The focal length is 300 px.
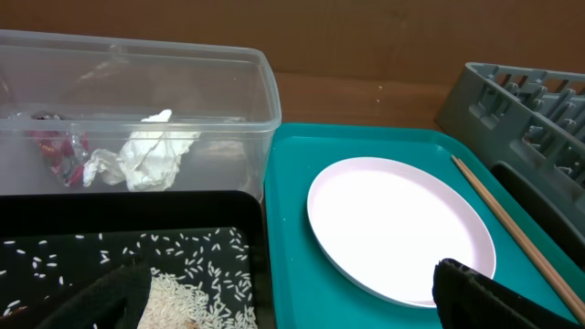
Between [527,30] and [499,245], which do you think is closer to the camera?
[499,245]

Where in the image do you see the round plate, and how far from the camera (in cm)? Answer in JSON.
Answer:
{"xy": [398, 229], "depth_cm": 31.3}

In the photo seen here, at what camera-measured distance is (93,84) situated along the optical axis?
0.37 m

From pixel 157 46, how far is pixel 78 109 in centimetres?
14.0

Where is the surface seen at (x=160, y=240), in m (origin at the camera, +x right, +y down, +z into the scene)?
(-0.119, 0.067, 0.264)

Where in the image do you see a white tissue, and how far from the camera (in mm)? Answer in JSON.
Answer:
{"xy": [147, 159], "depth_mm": 254}

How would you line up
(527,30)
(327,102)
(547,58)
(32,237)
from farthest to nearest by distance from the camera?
(547,58) > (527,30) > (327,102) > (32,237)

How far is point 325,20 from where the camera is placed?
553 millimetres

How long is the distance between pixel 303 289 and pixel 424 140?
1.043 feet

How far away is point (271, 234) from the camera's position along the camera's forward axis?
27.6 cm

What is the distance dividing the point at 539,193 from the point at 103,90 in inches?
21.48

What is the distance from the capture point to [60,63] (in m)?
0.34

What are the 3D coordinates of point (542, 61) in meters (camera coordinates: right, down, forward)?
(0.567, -0.237, 0.670)

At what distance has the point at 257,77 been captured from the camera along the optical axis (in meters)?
0.36

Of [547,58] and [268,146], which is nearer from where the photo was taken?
[268,146]

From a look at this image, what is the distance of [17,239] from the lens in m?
0.24

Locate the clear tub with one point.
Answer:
(266, 91)

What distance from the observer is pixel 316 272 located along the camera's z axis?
0.867 ft

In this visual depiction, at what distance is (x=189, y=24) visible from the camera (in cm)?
52.9

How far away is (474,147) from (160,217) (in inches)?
17.20
